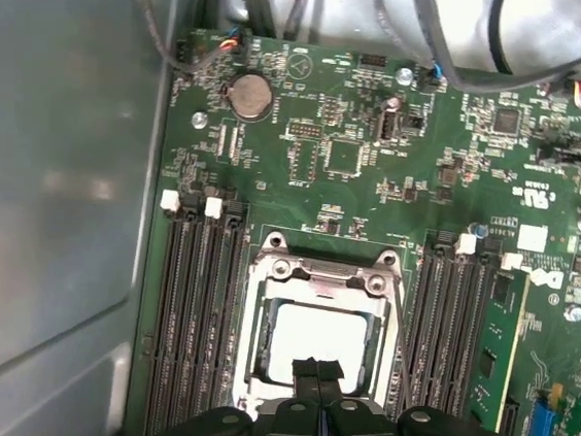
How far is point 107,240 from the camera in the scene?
0.171 meters

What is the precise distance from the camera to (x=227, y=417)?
109mm

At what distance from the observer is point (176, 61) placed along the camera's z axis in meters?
0.182

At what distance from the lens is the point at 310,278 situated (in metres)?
0.199

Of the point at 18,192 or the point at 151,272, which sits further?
the point at 151,272

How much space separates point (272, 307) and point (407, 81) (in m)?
0.129

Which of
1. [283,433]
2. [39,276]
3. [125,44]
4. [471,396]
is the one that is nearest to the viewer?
[283,433]

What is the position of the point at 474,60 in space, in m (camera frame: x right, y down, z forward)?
(0.095, -0.081, 0.208)

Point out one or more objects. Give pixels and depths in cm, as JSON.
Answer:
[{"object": "cpu", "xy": [315, 332], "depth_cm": 19.7}]

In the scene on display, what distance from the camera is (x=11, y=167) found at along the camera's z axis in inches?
4.31

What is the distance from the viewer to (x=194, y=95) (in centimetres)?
20.4

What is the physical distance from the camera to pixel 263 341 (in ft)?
0.676

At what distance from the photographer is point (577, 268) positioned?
19.6cm

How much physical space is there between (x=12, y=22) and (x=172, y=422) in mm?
187

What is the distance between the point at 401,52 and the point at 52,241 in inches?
7.17

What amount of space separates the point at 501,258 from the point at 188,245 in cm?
14.9

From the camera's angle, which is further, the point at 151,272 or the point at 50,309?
the point at 151,272

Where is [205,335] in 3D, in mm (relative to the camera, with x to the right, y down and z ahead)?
(-42, 59, 203)
